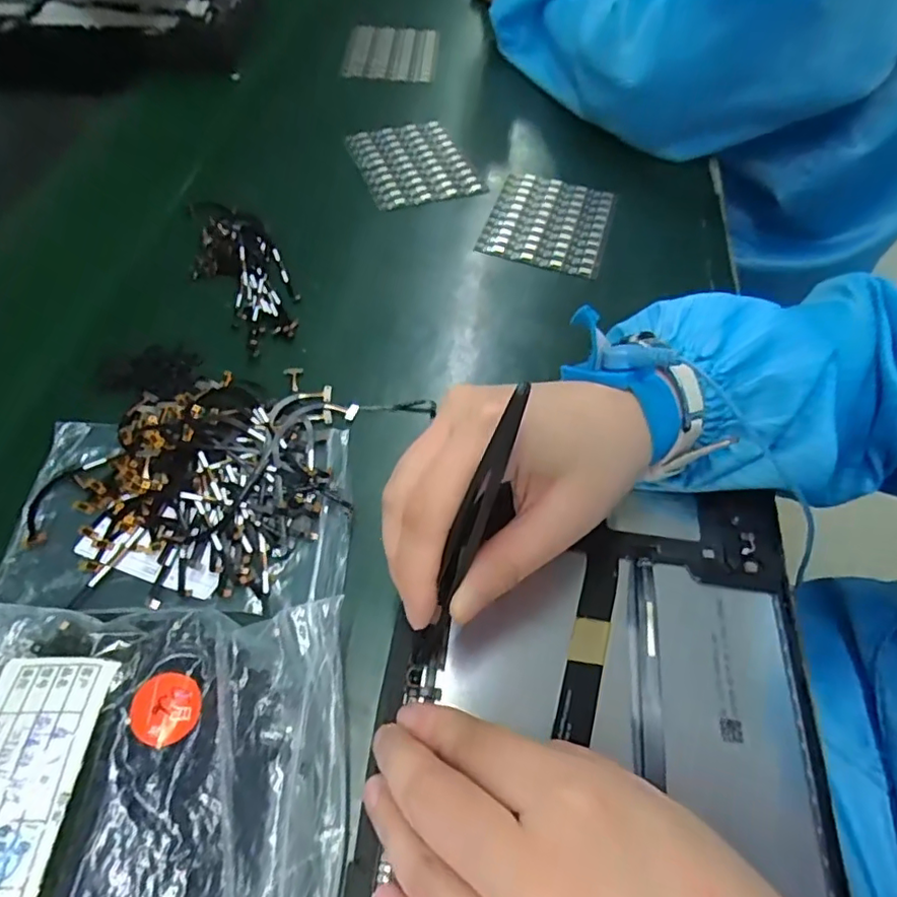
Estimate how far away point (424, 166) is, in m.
0.441
